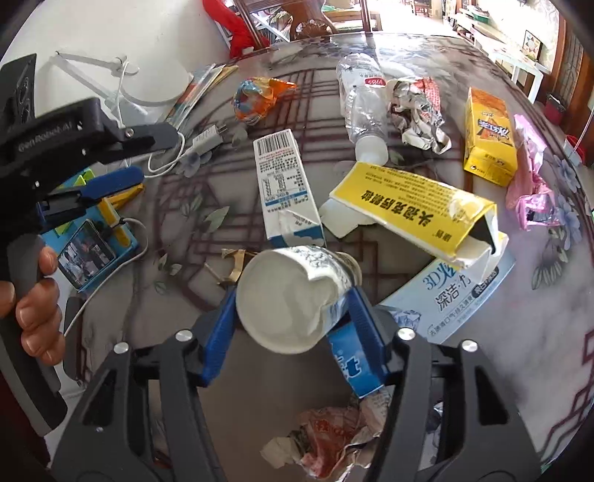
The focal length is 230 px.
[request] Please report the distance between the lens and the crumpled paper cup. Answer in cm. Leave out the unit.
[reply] 10.1
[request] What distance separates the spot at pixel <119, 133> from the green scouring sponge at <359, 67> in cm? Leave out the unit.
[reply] green scouring sponge not found
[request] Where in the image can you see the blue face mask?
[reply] not in frame
